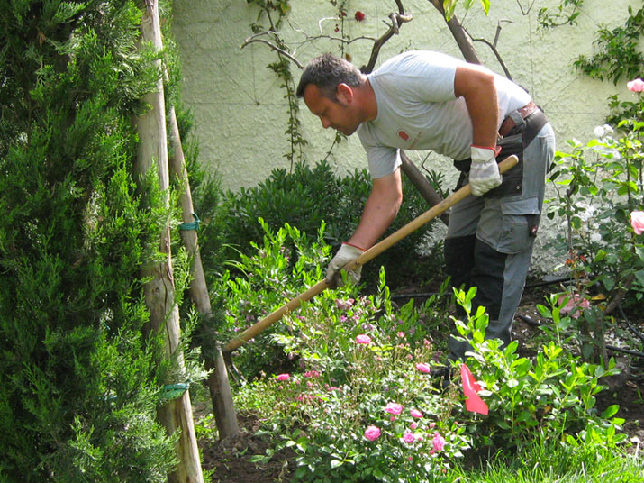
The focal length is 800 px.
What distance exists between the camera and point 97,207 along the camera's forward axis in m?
2.11

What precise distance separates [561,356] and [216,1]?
4.01 m

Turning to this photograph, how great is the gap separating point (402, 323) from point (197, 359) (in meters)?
1.36

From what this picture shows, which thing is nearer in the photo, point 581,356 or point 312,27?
point 581,356

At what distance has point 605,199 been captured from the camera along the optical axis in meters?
4.00

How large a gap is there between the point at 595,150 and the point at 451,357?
124 cm

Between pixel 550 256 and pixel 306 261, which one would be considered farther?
pixel 550 256

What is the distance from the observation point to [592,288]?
4340mm

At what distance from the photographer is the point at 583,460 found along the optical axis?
9.29 feet

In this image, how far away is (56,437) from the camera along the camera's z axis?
6.66ft

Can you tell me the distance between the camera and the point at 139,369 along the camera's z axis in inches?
82.4

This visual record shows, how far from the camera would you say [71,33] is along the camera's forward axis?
209cm

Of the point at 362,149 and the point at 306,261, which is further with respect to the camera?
the point at 362,149

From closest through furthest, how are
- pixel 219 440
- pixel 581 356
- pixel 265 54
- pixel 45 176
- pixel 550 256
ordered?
1. pixel 45 176
2. pixel 219 440
3. pixel 581 356
4. pixel 550 256
5. pixel 265 54

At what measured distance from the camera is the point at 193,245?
2.80 m

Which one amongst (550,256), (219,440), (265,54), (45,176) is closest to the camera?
(45,176)

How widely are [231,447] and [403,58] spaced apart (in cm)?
183

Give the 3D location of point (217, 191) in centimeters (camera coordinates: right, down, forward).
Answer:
(-43, -20, 333)

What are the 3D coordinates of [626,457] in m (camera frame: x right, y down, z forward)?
(1.13, 0.80, 2.87)

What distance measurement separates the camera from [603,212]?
158 inches

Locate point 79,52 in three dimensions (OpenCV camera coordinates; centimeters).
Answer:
(-59, -46, 202)

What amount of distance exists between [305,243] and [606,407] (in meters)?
1.79

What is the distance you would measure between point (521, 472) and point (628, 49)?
10.0 ft
